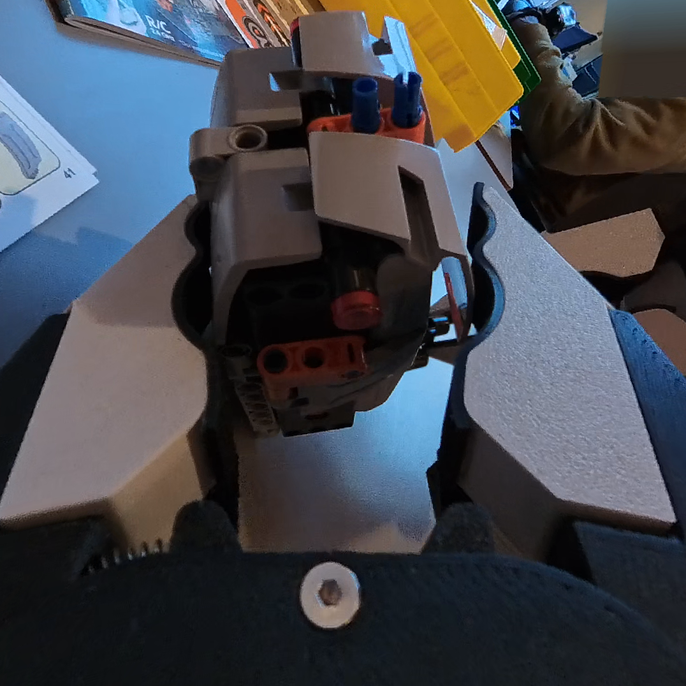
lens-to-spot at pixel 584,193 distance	100.4 centimeters
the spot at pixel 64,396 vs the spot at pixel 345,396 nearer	The spot at pixel 64,396
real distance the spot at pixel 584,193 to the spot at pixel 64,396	111.6 centimeters
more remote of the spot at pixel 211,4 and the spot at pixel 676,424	The spot at pixel 211,4
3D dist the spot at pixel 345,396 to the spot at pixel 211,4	24.1 centimeters
